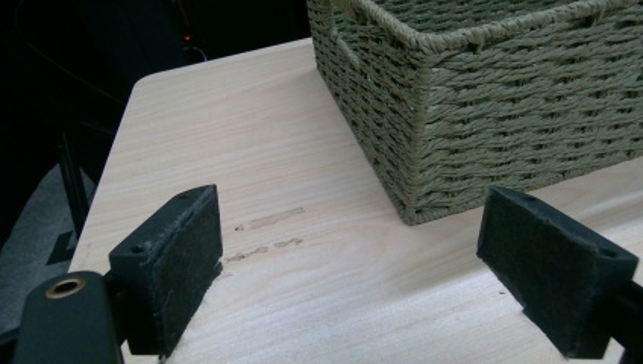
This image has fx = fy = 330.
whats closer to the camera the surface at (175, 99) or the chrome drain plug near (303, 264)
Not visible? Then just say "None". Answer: None
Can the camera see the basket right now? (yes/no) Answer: Yes.
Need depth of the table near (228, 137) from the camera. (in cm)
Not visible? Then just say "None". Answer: 32.5 cm.
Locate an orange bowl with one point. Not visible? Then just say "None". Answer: None
